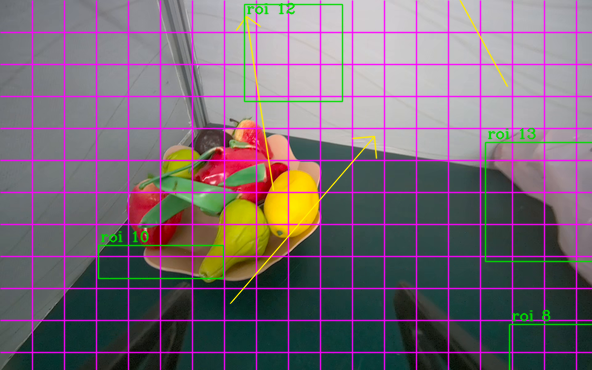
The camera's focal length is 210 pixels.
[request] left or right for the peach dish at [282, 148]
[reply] Left
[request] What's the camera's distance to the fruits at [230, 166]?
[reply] ~24.7 centimeters
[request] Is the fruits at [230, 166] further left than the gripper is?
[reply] Yes
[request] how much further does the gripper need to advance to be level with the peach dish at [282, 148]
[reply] ~28.5 centimeters
